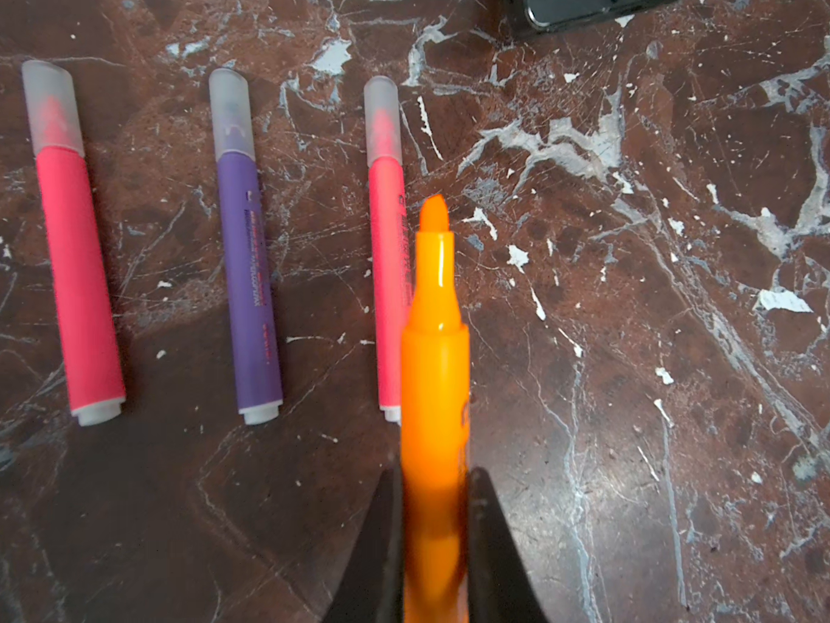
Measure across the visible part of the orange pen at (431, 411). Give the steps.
Actual size ≈ 1.2 cm
Edge pixels: (402, 411), (467, 411)
Apparent size = 467 − 402 = 65 px
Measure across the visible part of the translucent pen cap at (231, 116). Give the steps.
Actual size ≈ 3.6 cm
Edge pixels: (226, 67), (235, 151)
Apparent size = √((235 − 226)² + (151 − 67)²) = 84 px
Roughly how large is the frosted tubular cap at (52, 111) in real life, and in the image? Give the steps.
Actual size ≈ 3.6 cm
Edge pixels: (45, 61), (57, 146)
Apparent size = √((57 − 45)² + (146 − 61)²) = 86 px
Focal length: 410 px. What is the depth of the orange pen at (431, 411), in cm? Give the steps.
Distance = focal length × actual size / apparent size = 410 × 1.2 / 65 = 7.6 cm
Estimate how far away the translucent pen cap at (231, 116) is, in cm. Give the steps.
Distance = focal length × actual size / apparent size = 410 × 3.6 / 84 = 17.6 cm
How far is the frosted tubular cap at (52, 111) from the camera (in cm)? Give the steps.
Distance = focal length × actual size / apparent size = 410 × 3.6 / 86 = 17.2 cm
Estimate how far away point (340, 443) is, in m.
0.161
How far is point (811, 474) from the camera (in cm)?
18.1
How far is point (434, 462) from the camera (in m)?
0.073
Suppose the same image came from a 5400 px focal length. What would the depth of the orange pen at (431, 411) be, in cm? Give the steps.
Distance = focal length × actual size / apparent size = 5400 × 1.2 / 65 = 99.7 cm
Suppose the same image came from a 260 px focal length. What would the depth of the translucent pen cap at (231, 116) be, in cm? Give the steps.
Distance = focal length × actual size / apparent size = 260 × 3.6 / 84 = 11.1 cm
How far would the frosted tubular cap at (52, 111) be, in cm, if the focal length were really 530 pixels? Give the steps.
Distance = focal length × actual size / apparent size = 530 × 3.6 / 86 = 22.2 cm
